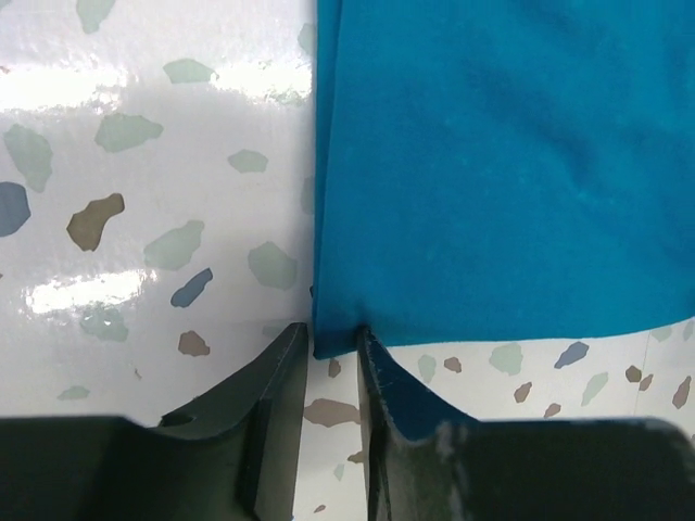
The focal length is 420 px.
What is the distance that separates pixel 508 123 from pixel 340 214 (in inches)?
2.65

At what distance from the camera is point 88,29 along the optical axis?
0.355 feet

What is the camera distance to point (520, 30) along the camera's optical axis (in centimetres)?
13.9

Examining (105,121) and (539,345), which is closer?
(105,121)

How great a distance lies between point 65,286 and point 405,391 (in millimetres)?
105

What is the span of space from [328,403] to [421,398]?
0.088 m

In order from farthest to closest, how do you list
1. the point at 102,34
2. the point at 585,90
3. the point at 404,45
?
the point at 585,90, the point at 404,45, the point at 102,34

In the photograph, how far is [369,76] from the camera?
5.09 inches

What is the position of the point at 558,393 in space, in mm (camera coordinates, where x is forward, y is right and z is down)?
(203, 99, 63)

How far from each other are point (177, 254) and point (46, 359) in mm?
51

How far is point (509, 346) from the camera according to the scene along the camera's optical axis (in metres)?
0.185

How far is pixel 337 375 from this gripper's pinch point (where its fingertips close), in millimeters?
22

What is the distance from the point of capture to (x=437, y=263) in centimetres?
15.5

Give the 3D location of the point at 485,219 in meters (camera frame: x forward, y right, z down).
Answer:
(0.156, 0.048, -0.016)

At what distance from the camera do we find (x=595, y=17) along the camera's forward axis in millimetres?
145

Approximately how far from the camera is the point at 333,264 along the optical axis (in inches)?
5.69

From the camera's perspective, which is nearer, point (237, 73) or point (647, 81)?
point (237, 73)

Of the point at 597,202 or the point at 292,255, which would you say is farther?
the point at 597,202

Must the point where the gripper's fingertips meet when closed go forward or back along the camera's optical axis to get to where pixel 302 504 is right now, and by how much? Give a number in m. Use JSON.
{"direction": "forward", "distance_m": 0.027}

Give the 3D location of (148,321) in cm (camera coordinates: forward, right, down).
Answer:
(13.4, -6.6, 1.8)

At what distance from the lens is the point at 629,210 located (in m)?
0.175

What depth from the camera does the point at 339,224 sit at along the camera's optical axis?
14.1 cm

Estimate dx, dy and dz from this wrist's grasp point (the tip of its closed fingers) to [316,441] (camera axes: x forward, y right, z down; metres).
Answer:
(0.020, -0.007, 0.046)

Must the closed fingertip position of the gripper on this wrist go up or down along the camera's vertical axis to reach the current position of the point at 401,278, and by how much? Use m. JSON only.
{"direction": "up", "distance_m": 0.019}

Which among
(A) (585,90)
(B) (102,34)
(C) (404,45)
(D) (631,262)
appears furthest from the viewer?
(D) (631,262)

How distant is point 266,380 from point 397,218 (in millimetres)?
75

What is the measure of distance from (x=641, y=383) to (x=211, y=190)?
23.2 centimetres
